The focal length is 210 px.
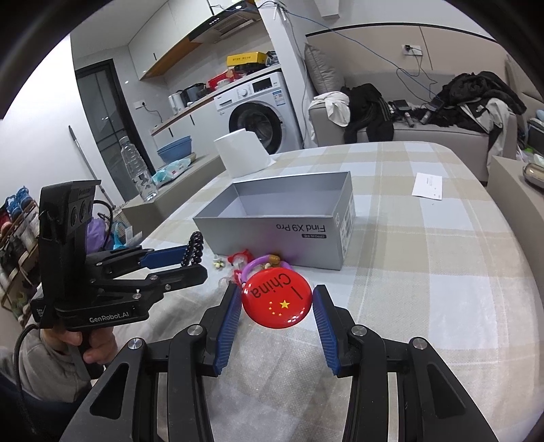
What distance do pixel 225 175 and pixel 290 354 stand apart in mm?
574

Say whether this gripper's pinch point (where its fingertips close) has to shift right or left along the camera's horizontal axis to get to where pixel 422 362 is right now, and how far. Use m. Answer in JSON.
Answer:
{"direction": "right", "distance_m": 0.049}

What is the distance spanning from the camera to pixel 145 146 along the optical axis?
1.891m

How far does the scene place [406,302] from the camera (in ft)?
0.485

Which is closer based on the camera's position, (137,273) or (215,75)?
(137,273)

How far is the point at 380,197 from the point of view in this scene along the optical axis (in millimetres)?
281

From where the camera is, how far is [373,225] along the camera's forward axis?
0.237m

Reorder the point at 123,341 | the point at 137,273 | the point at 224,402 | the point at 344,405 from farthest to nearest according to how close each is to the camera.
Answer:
the point at 137,273, the point at 123,341, the point at 224,402, the point at 344,405

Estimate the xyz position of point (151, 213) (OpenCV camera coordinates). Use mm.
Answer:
(-382, -69, 547)

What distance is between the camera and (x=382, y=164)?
369 millimetres

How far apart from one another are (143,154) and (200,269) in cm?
246.6

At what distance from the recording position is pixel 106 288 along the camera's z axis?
0.393 ft

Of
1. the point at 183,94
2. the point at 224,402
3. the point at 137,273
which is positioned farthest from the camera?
the point at 183,94

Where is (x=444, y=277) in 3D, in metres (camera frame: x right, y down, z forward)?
(0.156, 0.040, 0.148)

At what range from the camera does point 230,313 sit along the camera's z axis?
87 mm

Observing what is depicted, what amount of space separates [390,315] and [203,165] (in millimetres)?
681

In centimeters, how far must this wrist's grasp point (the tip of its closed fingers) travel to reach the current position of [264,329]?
6.6

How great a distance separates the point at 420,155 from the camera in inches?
14.30

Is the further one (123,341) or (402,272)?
(123,341)

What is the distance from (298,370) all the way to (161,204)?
1.822 ft

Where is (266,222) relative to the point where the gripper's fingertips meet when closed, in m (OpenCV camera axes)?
(-0.013, -0.050, 0.072)

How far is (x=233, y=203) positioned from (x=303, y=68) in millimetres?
1336

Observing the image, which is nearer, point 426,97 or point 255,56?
point 426,97

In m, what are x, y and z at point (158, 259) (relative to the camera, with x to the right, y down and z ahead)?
(-0.127, 0.025, 0.194)

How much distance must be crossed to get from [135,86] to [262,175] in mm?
2522

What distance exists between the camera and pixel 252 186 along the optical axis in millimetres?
305

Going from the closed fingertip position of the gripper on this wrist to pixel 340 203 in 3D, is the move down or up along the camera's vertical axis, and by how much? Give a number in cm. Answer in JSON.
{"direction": "up", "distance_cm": 6.7}
